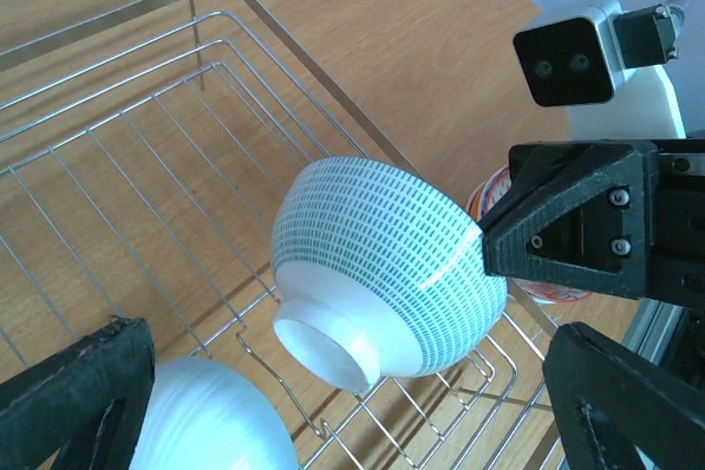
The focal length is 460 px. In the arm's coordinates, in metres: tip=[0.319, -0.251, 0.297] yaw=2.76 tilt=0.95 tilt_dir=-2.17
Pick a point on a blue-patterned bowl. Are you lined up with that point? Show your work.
Blue-patterned bowl: pixel (385, 286)
Where the gripper would land if lowered straight down: (254, 387)
Error right in the image: about 0.031 m
Error up in the image: about 0.030 m
Image right, in the arm's axes = (cos(yaw), sin(yaw)) = (cos(2.76), sin(2.76)) = (-0.928, 0.372)
Image up, in the arm's axes = (-sin(yaw), cos(yaw)) = (-0.372, -0.928)
Move = error right * image right + error up * image up = 0.031 * (-0.928, 0.372) + 0.030 * (-0.372, -0.928) = (-0.040, -0.016) m
Goal = tip + move = (0.319, -0.251) + (-0.040, -0.016) = (0.279, -0.267) m
Distance to move = sqrt((-0.040)^2 + (-0.016)^2) = 0.043 m
Lined up (within 0.02 m)? 0.043 >= 0.02, so no
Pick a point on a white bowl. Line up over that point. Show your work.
White bowl: pixel (209, 419)
Where the gripper would land if lowered straight down: (254, 387)
Error right in the image: about -0.022 m
Error up in the image: about -0.016 m
Image right, in the arm's axes = (cos(yaw), sin(yaw)) = (cos(2.76), sin(2.76)) = (-0.928, 0.372)
Image up, in the arm's axes = (-sin(yaw), cos(yaw)) = (-0.372, -0.928)
Move = error right * image right + error up * image up = -0.022 * (-0.928, 0.372) + (-0.016) * (-0.372, -0.928) = (0.026, 0.007) m
Goal = tip + move = (0.319, -0.251) + (0.026, 0.007) = (0.345, -0.244) m
Distance to move = sqrt(0.026^2 + 0.007^2) = 0.027 m
Lined up to begin with (within 0.02 m)? 0.027 >= 0.02, so no
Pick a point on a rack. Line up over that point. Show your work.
Rack: pixel (138, 154)
Where the gripper would land if lowered straight down: (254, 387)
Error right in the image: about -0.106 m
Error up in the image: about 0.186 m
Image right, in the arm's axes = (cos(yaw), sin(yaw)) = (cos(2.76), sin(2.76)) = (-0.928, 0.372)
Image up, in the arm's axes = (-sin(yaw), cos(yaw)) = (-0.372, -0.928)
Move = error right * image right + error up * image up = -0.106 * (-0.928, 0.372) + 0.186 * (-0.372, -0.928) = (0.029, -0.212) m
Goal = tip + move = (0.319, -0.251) + (0.029, -0.212) = (0.348, -0.463) m
Distance to move = sqrt(0.029^2 + (-0.212)^2) = 0.214 m
Lined up to begin with (within 0.02 m)? 0.214 >= 0.02, so no
